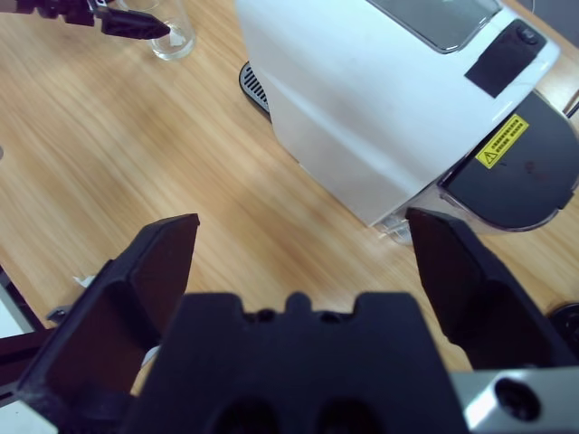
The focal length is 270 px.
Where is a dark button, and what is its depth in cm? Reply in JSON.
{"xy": [526, 33], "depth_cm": 13.2}
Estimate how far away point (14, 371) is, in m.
0.20
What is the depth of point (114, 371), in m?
0.07
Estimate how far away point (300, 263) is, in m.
0.34
